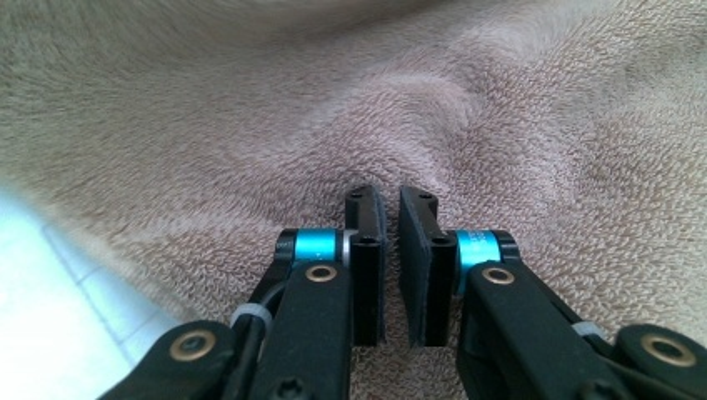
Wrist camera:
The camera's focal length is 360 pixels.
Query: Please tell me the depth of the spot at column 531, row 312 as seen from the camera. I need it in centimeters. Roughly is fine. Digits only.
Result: 6
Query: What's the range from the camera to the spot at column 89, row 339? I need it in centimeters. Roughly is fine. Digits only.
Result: 10
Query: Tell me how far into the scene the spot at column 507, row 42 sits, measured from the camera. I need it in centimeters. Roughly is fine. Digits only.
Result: 16
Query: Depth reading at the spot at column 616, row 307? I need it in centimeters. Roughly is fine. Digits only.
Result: 9
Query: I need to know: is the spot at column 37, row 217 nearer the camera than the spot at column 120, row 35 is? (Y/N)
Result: Y
